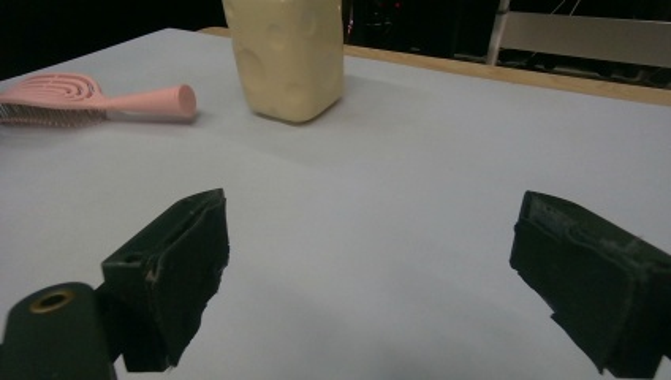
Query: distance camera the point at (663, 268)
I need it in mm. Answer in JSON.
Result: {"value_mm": 57}
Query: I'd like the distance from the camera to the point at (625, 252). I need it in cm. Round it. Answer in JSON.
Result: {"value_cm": 6}
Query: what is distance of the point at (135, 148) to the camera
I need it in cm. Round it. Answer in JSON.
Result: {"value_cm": 31}
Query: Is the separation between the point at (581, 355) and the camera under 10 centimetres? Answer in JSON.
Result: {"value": false}
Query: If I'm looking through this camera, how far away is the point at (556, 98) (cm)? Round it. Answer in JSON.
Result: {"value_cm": 34}
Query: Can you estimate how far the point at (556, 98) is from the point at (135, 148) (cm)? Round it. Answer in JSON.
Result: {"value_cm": 41}
